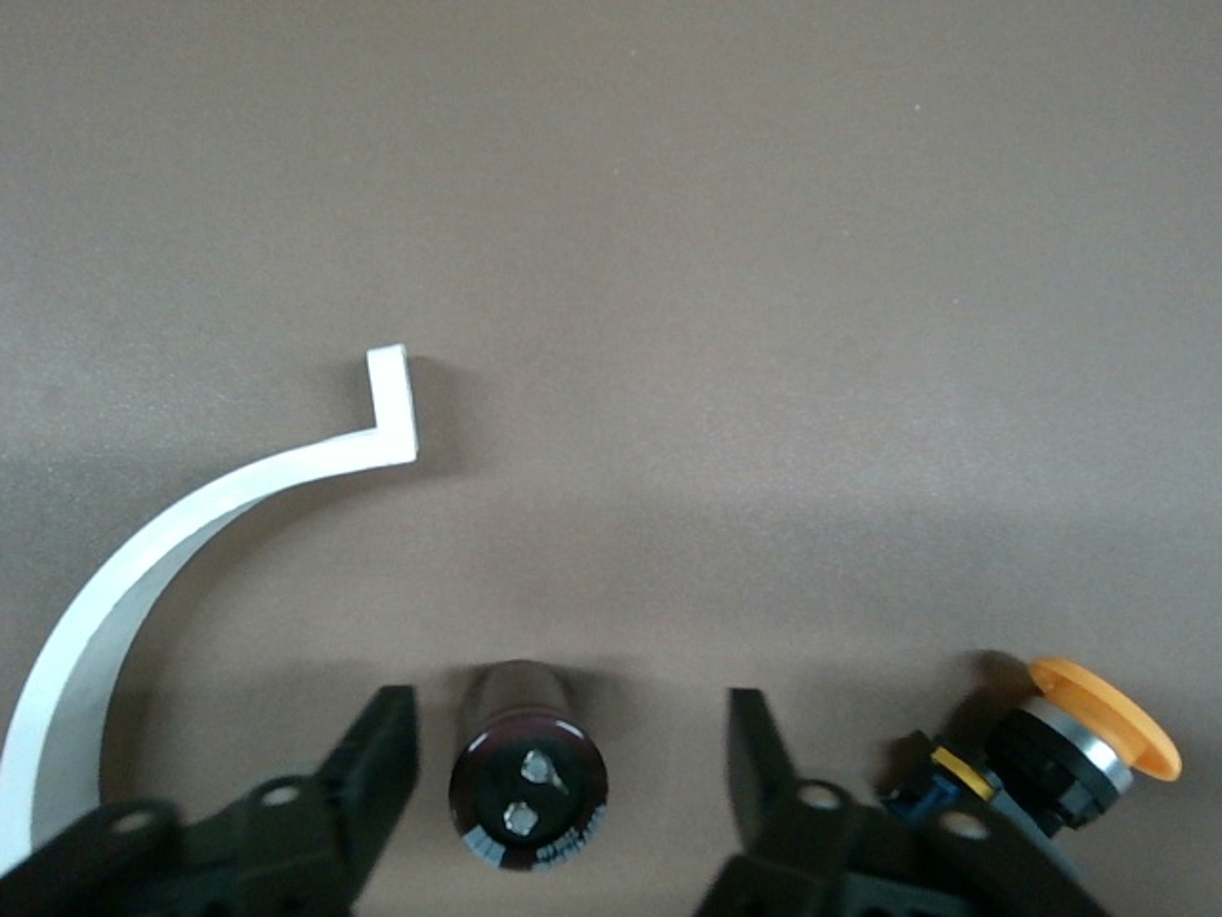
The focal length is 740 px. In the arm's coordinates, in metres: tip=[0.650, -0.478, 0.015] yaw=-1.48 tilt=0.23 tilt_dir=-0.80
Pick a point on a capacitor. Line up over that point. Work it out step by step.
Capacitor: at (531, 784)
Going straight down, the gripper lands at: (570, 746)
Gap right in the image ≈ -0.011 m
Gap up in the image ≈ 0.004 m
Image right, in the arm's axes = (cos(yaw), sin(yaw)) = (cos(-1.48), sin(-1.48)) = (0.091, -0.996)
Image up, in the arm's axes = (-sin(yaw), cos(yaw)) = (0.996, 0.091)
Move = gap right · image right + gap up · image up = -0.011 · (0.091, -0.996) + 0.004 · (0.996, 0.091) = (0.003, 0.011) m
Goal = tip + move = (0.650, -0.478) + (0.003, 0.011) = (0.653, -0.467) m
Distance to move = √(0.003² + 0.011²) = 0.011 m
Lined up to begin with (within 0.02 m)? 0.011 < 0.02, so yes
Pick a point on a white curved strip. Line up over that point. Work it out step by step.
White curved strip: at (172, 554)
Going straight down, the gripper lands at: (570, 746)
Gap right in the image ≈ -0.082 m
Gap up in the image ≈ 0.045 m
Image right, in the arm's axes = (cos(yaw), sin(yaw)) = (cos(-1.48), sin(-1.48)) = (0.091, -0.996)
Image up, in the arm's axes = (-sin(yaw), cos(yaw)) = (0.996, 0.091)
Move = gap right · image right + gap up · image up = -0.082 · (0.091, -0.996) + 0.045 · (0.996, 0.091) = (0.037, 0.086) m
Goal = tip + move = (0.650, -0.478) + (0.037, 0.086) = (0.687, -0.392) m
Distance to move = √(0.037² + 0.086²) = 0.094 m
Lined up to begin with (within 0.02 m)? 0.094 ≥ 0.02, so no
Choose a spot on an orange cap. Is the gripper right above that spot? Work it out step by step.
Orange cap: at (1108, 715)
Going straight down, the gripper lands at: (570, 746)
Gap right in the image ≈ 0.137 m
Gap up in the image ≈ -0.001 m
Image right, in the arm's axes = (cos(yaw), sin(yaw)) = (cos(-1.48), sin(-1.48)) = (0.091, -0.996)
Image up, in the arm's axes = (-sin(yaw), cos(yaw)) = (0.996, 0.091)
Move = gap right · image right + gap up · image up = 0.137 · (0.091, -0.996) + (-0.001) · (0.996, 0.091) = (0.011, -0.137) m
Goal = tip + move = (0.650, -0.478) + (0.011, -0.137) = (0.661, -0.615) m
Distance to move = √(0.011² + (-0.137)²) = 0.137 m
Lined up (within 0.02 m)? 0.137 ≥ 0.02, so no
